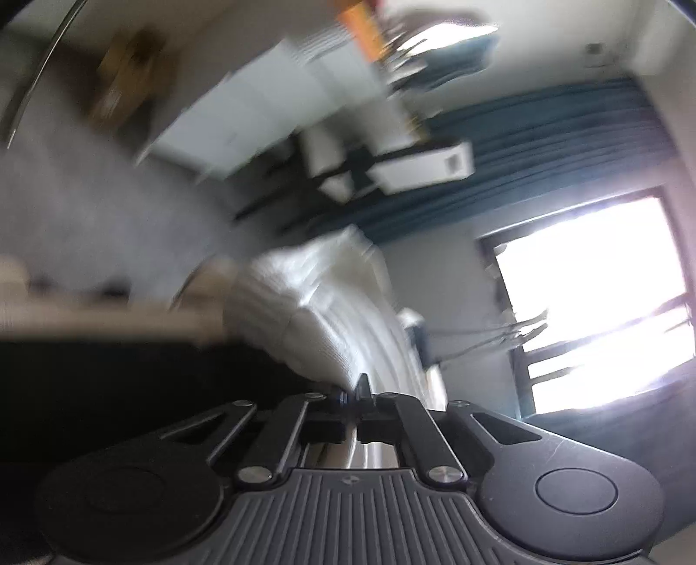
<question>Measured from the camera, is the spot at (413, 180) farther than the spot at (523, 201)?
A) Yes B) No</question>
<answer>B)</answer>
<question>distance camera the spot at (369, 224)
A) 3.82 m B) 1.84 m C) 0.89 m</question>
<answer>B)</answer>
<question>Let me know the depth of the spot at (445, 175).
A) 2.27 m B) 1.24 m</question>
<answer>B)</answer>
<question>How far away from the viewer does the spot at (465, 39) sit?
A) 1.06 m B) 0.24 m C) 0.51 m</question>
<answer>A)</answer>
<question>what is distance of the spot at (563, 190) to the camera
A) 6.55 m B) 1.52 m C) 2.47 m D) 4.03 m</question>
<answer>B)</answer>
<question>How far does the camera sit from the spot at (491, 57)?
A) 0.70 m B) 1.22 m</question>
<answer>B)</answer>
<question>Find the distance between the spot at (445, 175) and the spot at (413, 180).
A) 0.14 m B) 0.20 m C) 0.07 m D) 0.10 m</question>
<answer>A)</answer>
